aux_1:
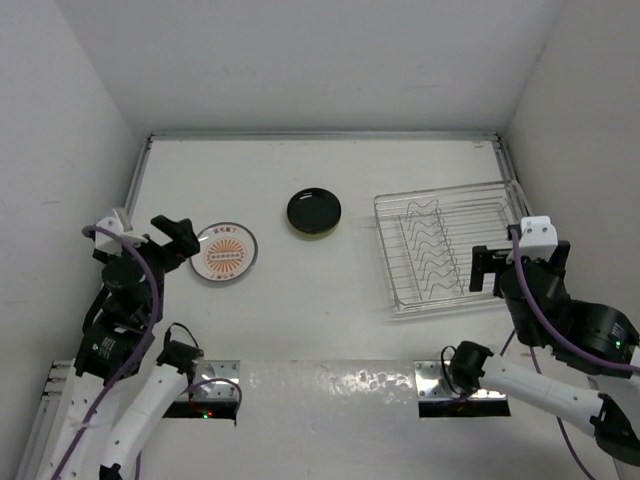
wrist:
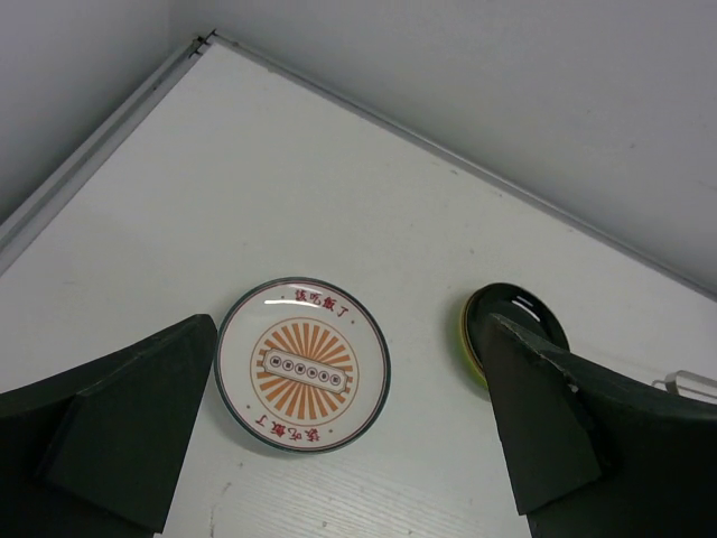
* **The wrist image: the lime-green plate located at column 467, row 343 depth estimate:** 51 cm
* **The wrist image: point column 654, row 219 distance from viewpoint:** 77 cm
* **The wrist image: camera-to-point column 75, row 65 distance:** 51 cm
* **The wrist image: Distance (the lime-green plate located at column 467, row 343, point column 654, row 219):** 51 cm
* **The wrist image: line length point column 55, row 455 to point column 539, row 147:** 77 cm
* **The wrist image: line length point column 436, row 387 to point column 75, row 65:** 56 cm
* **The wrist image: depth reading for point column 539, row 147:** 72 cm
